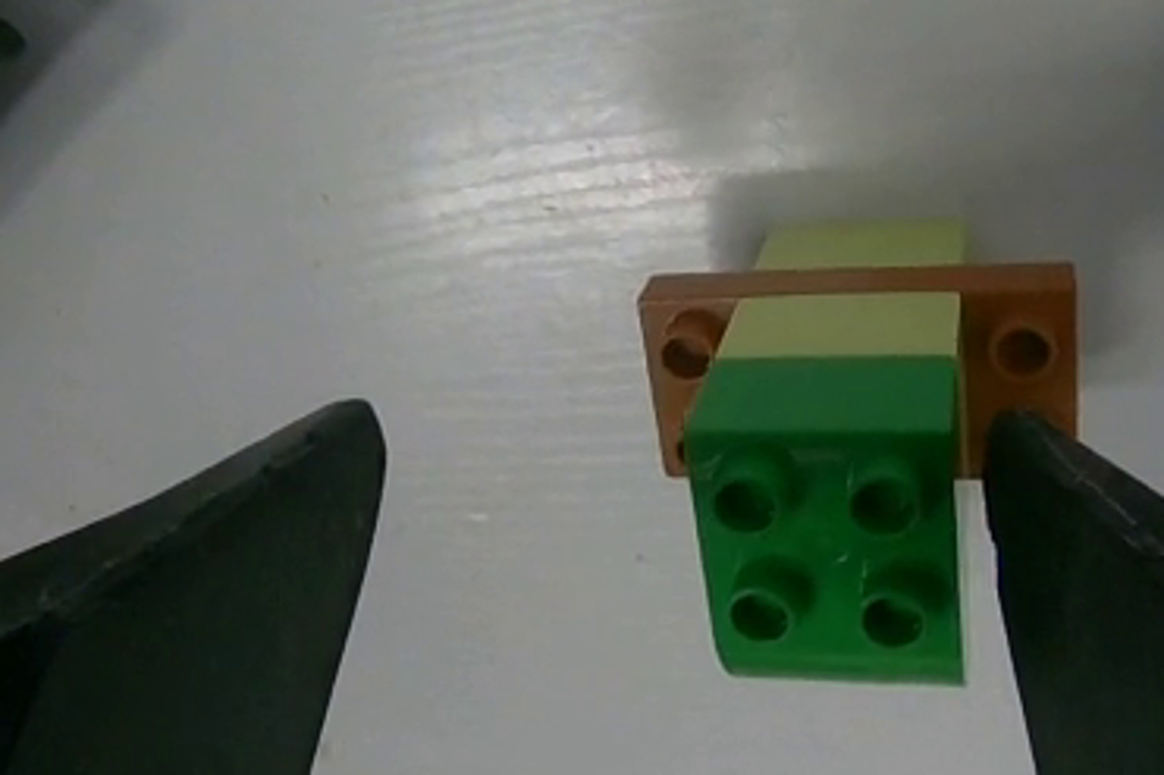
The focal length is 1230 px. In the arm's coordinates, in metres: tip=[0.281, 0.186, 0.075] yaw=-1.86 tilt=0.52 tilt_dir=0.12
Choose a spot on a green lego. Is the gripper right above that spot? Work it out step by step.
Green lego: pixel (839, 522)
Going straight down, the gripper lands at: (679, 432)
Offset right in the picture ≈ 0.020 m
Offset up in the picture ≈ -0.009 m
Picture right, in the arm's axes = (cos(yaw), sin(yaw)) = (cos(-1.86), sin(-1.86)) = (-0.285, -0.958)
Picture up, in the arm's axes = (-sin(yaw), cos(yaw)) = (0.958, -0.285)
Move = offset right * picture right + offset up * picture up = 0.020 * (-0.285, -0.958) + (-0.009) * (0.958, -0.285) = (-0.014, -0.017) m
Target = tip + move = (0.281, 0.186) + (-0.014, -0.017) = (0.267, 0.169) m
Distance to move = sqrt((-0.014)^2 + (-0.017)^2) = 0.022 m
Lined up (within 0.02 m)? 0.022 >= 0.02, so no
